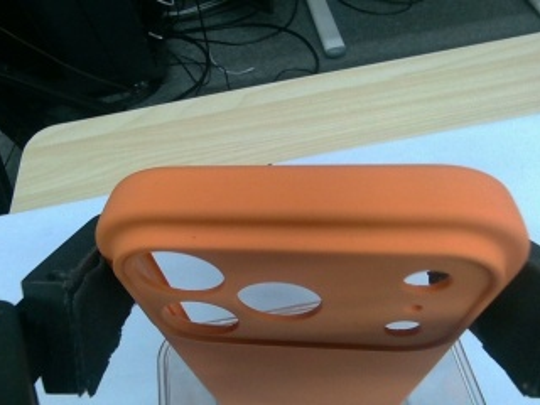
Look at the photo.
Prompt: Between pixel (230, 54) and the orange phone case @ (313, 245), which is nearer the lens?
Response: orange phone case @ (313, 245)

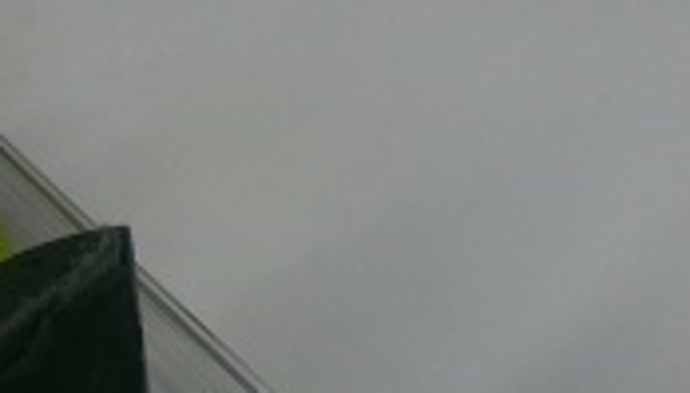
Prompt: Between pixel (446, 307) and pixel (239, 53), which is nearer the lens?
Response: pixel (446, 307)

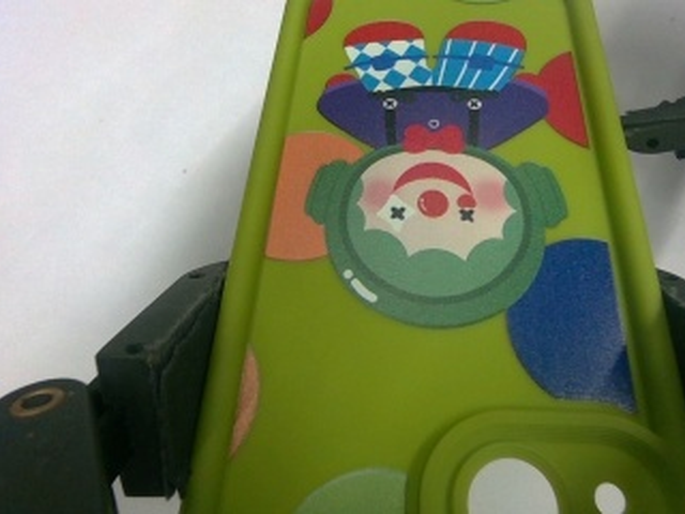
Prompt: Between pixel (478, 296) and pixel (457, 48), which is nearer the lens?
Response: pixel (478, 296)

